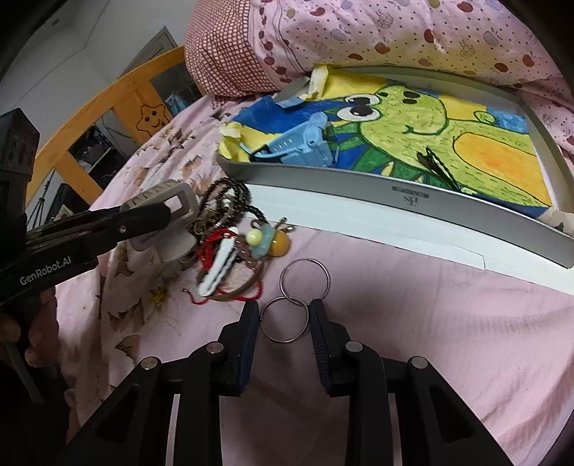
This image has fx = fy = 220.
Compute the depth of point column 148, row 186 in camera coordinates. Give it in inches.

10.4 in.

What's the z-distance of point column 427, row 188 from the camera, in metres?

0.101 m.

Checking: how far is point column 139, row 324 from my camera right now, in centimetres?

15.8 cm.

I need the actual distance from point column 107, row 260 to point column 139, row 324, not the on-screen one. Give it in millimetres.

143 mm.

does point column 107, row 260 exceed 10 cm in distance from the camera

Yes.

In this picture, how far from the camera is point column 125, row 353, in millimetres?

141 mm.

